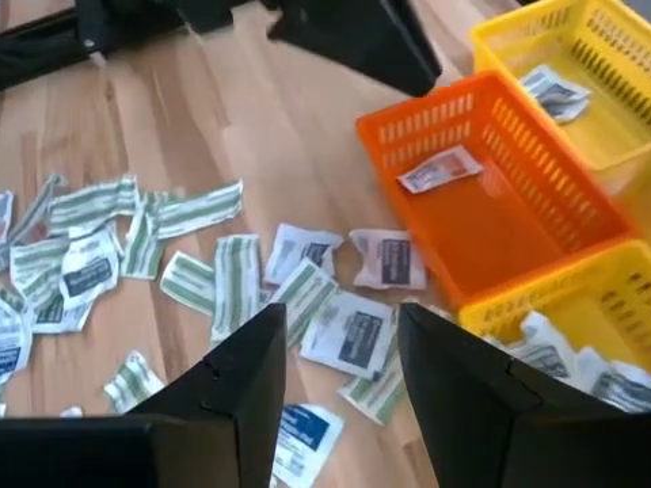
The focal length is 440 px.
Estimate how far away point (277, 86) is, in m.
0.421
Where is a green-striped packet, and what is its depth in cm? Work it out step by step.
Position in the image: (137, 384)
Edge pixels: (109, 397), (148, 368)
Apparent span = √((148 − 109)² + (397 − 368)²) = 49 px
Actual span ≈ 3.2 cm
Distance from the camera = focal length × actual span ÷ apparent span = 440 × 3.2 ÷ 49 = 28.7 cm
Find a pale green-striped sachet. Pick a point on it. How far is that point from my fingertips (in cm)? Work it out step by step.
Where the fingertips would meet: at (349, 318), depth ≈ 10.9 cm
Pale green-striped sachet: at (236, 255), depth ≈ 33.8 cm
Forward = object depth − fingertip depth = 33.8 − 10.9 = 22.9 cm
Right of the fingertips ≈ -6.4 cm
Down from the fingertips ≈ -0.9 cm
Distance = √(forward² + right² + down²) = √(22.9² + (-6.4)² + (-0.9)²) = 23.8 cm
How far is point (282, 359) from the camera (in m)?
0.093
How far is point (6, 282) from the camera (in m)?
0.356
